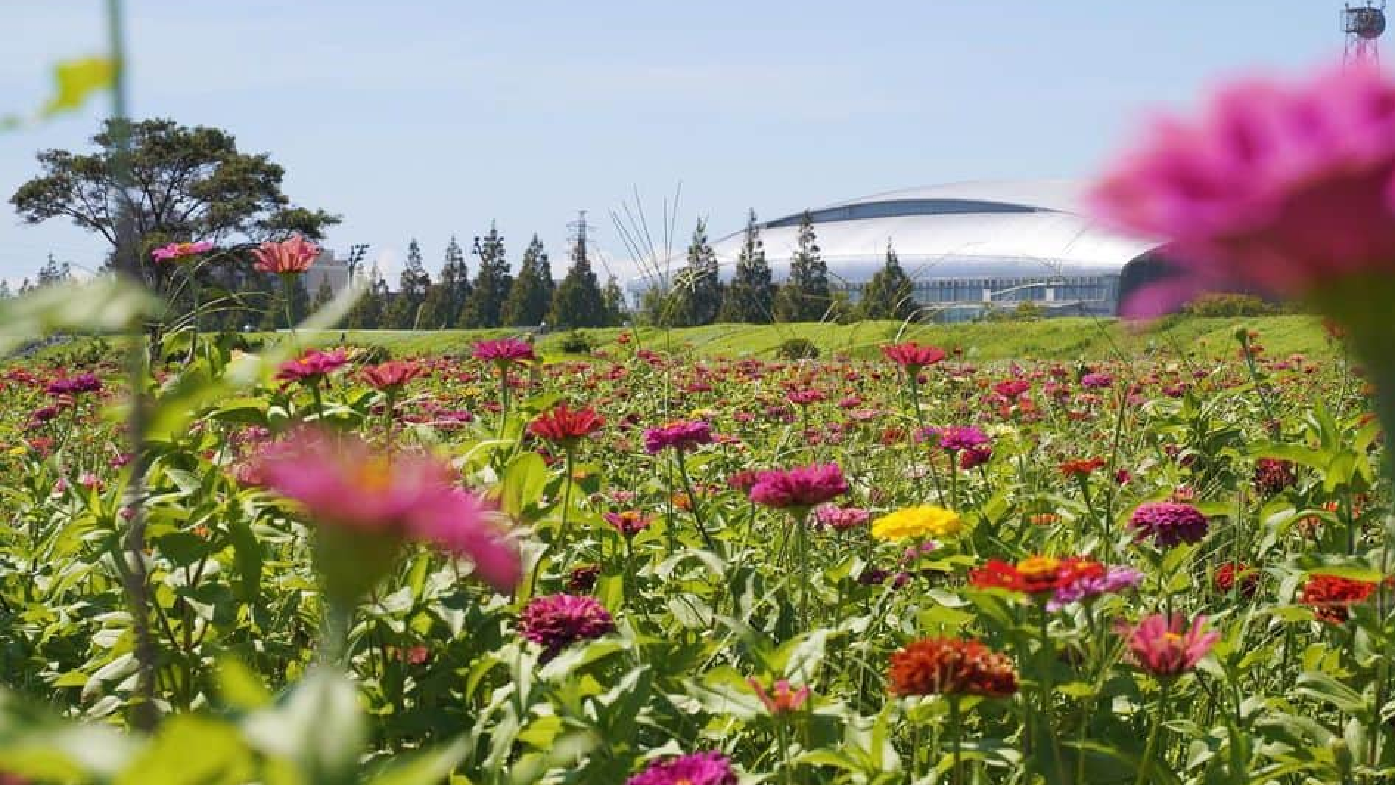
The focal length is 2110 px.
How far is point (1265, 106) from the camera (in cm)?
99.0
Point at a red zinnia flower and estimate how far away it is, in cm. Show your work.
Position in the image: (951, 670)
Opposite edges: (891, 667), (1016, 673)
Apparent size = √((1016 − 891)² + (673 − 667)²) = 125 px
Real size ≈ 7.0 cm
Depth = focal length × real size ÷ apparent size = 2110 × 7.0 ÷ 125 = 118.2 cm
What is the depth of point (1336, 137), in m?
0.984
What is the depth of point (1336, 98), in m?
0.989
